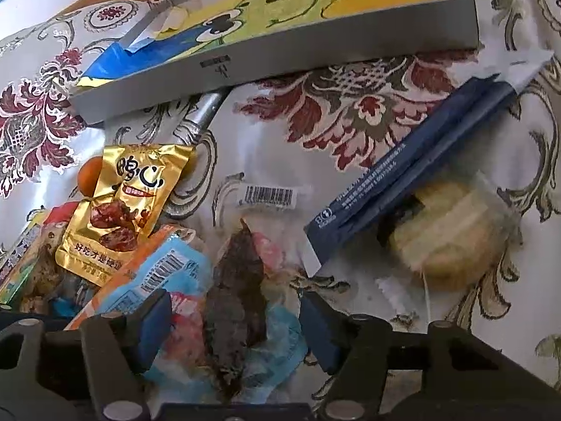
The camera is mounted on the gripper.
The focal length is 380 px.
width of the dark jerky strip	0.025 m
